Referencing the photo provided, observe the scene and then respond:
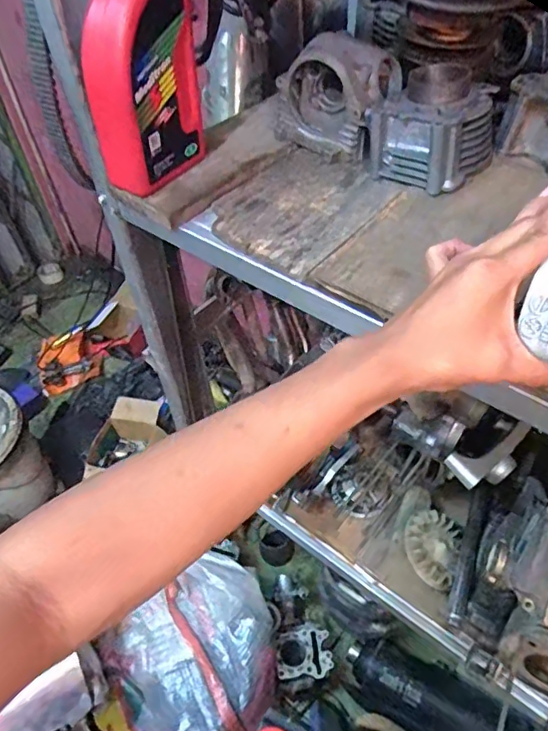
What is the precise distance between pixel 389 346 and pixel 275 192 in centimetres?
30.2

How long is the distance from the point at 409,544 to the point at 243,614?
470 mm

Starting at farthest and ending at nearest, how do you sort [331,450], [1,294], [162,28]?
[1,294], [331,450], [162,28]

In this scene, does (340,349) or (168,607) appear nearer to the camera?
(340,349)

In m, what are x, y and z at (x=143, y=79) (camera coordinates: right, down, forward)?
(-0.119, -0.261, 0.495)

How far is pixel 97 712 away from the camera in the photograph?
1024 millimetres

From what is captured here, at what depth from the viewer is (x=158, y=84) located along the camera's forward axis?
0.512 metres

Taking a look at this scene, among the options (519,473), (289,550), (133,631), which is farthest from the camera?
(289,550)

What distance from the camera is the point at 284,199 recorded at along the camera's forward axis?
1.909ft

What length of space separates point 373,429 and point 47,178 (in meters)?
1.462

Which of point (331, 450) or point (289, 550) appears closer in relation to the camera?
point (331, 450)

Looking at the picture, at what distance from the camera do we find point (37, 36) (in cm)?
49.2

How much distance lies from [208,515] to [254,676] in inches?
36.90

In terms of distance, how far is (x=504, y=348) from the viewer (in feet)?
1.138

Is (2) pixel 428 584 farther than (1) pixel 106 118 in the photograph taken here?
Yes

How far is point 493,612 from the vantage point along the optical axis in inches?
29.84

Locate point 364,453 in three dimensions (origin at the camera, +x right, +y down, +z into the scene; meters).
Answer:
(0.173, 0.169, 1.041)

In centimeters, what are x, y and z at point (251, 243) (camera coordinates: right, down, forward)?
(-2.2, -12.1, 53.6)

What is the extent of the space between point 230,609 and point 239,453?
3.060 ft

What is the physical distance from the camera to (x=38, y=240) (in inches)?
79.96

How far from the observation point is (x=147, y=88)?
0.504 meters

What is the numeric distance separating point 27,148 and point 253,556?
57.48 inches

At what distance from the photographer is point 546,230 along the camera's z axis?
1.123ft
